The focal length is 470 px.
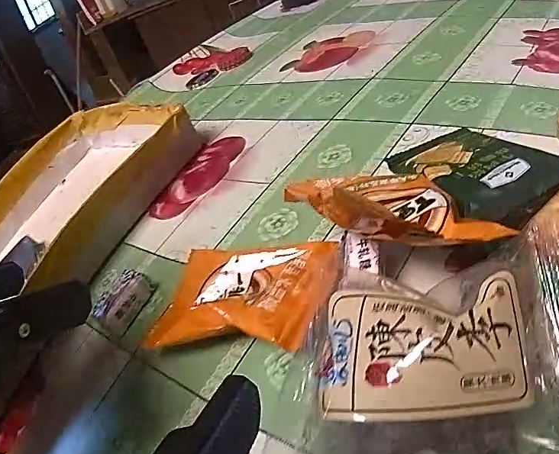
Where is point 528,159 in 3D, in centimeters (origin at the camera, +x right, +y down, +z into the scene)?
(10.0, -2.9, 17.3)

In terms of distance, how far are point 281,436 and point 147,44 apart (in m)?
1.85

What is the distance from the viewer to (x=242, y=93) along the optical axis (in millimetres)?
415

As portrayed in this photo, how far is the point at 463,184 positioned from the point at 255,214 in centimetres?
12.1

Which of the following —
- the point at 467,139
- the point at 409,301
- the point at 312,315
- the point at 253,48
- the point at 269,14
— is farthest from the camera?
the point at 269,14

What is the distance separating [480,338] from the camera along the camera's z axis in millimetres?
115

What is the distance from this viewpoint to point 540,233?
0.498ft

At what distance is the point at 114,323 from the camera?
245 millimetres

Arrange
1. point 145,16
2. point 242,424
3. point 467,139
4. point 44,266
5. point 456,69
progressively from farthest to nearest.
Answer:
point 145,16, point 456,69, point 44,266, point 467,139, point 242,424

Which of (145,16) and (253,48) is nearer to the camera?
(253,48)

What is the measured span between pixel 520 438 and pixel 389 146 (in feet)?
0.61

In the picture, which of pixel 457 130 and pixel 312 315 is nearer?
pixel 312 315

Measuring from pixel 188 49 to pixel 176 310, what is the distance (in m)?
1.60

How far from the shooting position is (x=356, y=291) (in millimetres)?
146

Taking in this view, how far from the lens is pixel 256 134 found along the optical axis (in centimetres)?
34.0

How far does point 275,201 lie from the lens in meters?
0.27

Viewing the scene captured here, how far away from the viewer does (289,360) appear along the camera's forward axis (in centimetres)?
18.3

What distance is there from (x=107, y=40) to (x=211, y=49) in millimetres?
1744

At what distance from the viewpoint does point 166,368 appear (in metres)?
0.21

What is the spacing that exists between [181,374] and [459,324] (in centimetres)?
13.0

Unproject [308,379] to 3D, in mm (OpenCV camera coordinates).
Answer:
(9, 58, 173)

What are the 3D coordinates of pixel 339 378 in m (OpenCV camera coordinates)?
(0.016, 0.044, 0.130)

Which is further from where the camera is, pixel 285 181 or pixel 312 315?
pixel 285 181
